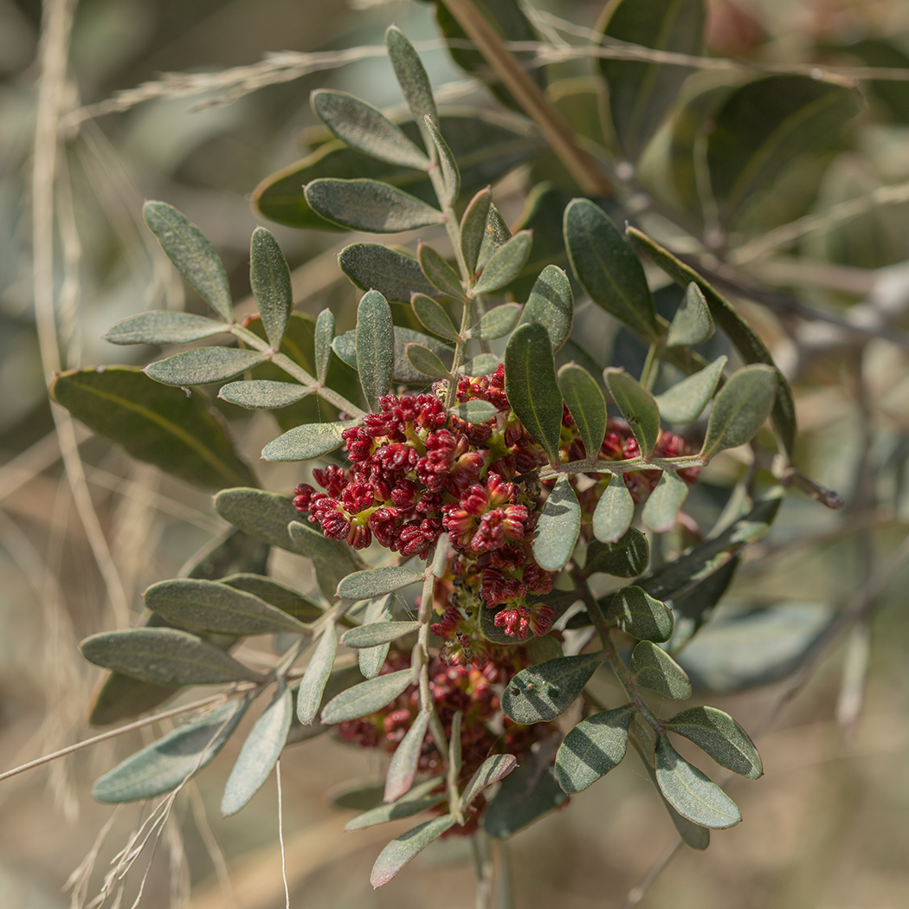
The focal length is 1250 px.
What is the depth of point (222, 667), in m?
0.173
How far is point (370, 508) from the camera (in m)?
0.154
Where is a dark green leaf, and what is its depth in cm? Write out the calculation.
Pixel: (729, 327)
Edges: (633, 228), (795, 441)
Size in pixels = √((795 - 633)² + (441 - 228)²) = 268 px
Physical size ≈ 3.6 cm
Distance from the camera = focal length · physical size / size in pixels = 1250 · 3.6 / 268 = 16.8 cm
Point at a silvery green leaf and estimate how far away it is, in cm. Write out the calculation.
Pixel: (164, 657)
Edges: (80, 644), (260, 675)
Size in pixels = √((260 - 80)² + (675 - 644)²) = 183 px
Physical size ≈ 2.5 cm
Distance from the camera = focal length · physical size / size in pixels = 1250 · 2.5 / 183 = 17.1 cm
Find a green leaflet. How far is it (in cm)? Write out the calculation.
Pixel: (153, 424)
Edges: (57, 376), (255, 480)
Size in pixels = √((255 - 57)² + (480 - 376)²) = 224 px
Physical size ≈ 3.5 cm
Distance from the camera = focal length · physical size / size in pixels = 1250 · 3.5 / 224 = 19.5 cm
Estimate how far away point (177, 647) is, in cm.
17.1
